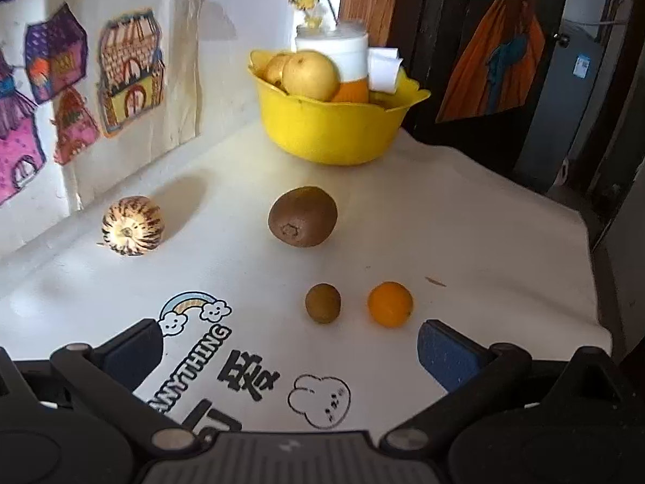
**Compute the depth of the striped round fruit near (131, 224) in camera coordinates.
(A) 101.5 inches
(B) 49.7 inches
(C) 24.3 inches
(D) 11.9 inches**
D

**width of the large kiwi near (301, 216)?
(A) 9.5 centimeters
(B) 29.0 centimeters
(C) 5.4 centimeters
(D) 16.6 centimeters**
C

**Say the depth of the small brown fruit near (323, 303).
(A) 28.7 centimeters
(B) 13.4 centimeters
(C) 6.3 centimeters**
A

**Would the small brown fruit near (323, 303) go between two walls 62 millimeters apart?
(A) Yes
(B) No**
A

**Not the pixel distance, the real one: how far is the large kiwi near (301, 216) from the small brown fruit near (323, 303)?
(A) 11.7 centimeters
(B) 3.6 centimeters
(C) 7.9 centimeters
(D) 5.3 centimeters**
C

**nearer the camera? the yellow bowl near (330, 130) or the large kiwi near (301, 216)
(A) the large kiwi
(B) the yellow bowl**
A

